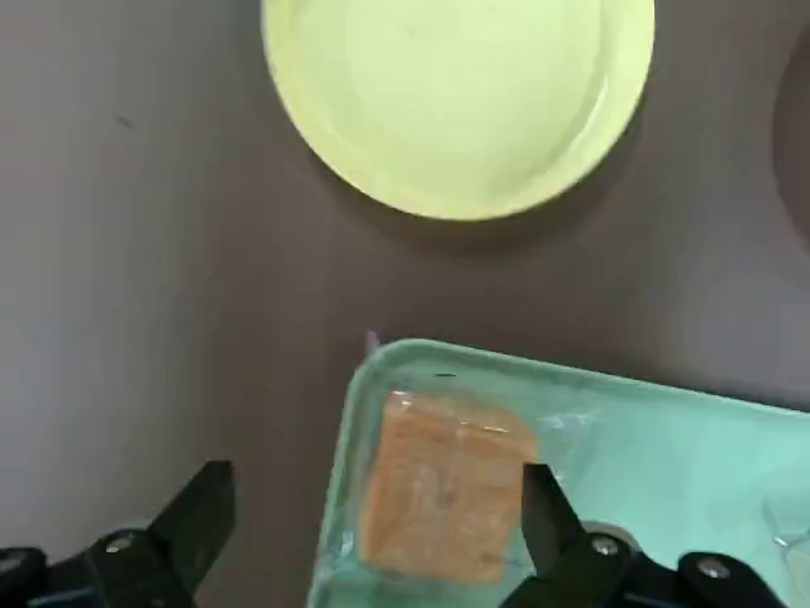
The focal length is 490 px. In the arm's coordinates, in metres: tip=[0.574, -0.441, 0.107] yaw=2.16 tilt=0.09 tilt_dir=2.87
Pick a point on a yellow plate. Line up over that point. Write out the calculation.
Yellow plate: pixel (456, 90)
Where the gripper would land: (381, 410)
Offset right in the picture ≈ 0.038 m
Offset up in the picture ≈ 0.155 m
Picture right, in the arm's axes = (cos(yaw), sin(yaw)) = (cos(2.16), sin(2.16)) = (-0.556, 0.831)
Picture up, in the arm's axes = (-sin(yaw), cos(yaw)) = (-0.831, -0.556)
Move = offset right × picture right + offset up × picture up = 0.038 × (-0.556, 0.831) + 0.155 × (-0.831, -0.556) = (-0.150, -0.055) m
Goal = tip + move = (0.574, -0.441) + (-0.150, -0.055) = (0.424, -0.496) m
Length of the move = √((-0.150)² + (-0.055)²) = 0.160 m
Lined up to begin with (within 0.02 m)? 0.160 ≥ 0.02, so no
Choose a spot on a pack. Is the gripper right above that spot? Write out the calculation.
Pack: pixel (443, 487)
Where the gripper would land: (381, 410)
Offset right in the picture ≈ 0.028 m
Offset up in the picture ≈ -0.032 m
Picture right, in the arm's axes = (cos(yaw), sin(yaw)) = (cos(2.16), sin(2.16)) = (-0.556, 0.831)
Picture up, in the arm's axes = (-sin(yaw), cos(yaw)) = (-0.831, -0.556)
Move = offset right × picture right + offset up × picture up = 0.028 × (-0.556, 0.831) + (-0.032) × (-0.831, -0.556) = (0.011, 0.041) m
Goal = tip + move = (0.574, -0.441) + (0.011, 0.041) = (0.585, -0.400) m
Length of the move = √(0.011² + 0.041²) = 0.042 m
Lined up (within 0.02 m)? 0.042 ≥ 0.02, so no
